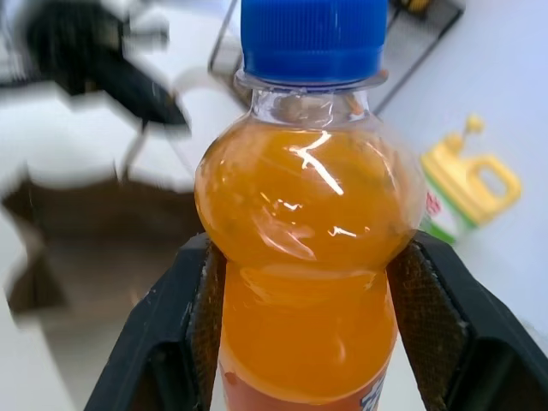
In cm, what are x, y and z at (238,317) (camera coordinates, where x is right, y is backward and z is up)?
(-0.8, -9.1, -3.0)

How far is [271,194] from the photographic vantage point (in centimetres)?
7.5

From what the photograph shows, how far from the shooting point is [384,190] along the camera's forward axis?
7.5cm

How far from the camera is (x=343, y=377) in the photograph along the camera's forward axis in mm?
90

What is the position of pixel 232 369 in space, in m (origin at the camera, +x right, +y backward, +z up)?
(-0.011, -0.098, -0.048)

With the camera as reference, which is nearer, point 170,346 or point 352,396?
point 170,346

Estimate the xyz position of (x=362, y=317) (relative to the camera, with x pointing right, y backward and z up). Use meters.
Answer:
(0.024, -0.086, -0.029)

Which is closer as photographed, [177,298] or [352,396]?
[177,298]

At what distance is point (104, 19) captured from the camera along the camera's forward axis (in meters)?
0.22

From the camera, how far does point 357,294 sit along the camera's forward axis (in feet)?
0.27

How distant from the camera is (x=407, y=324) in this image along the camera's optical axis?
8.4 cm

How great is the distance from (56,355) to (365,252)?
29.4 cm

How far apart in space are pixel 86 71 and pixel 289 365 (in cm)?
22.8

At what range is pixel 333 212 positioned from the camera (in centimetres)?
7.2

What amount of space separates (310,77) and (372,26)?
0.01 metres

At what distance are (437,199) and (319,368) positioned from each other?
54.1cm

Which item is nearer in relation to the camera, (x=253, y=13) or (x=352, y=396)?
(x=253, y=13)

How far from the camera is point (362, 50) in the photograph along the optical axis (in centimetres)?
6.5

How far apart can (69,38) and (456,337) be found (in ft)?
0.85

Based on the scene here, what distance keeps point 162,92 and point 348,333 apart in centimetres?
18.8

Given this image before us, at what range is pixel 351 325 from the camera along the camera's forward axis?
86 mm
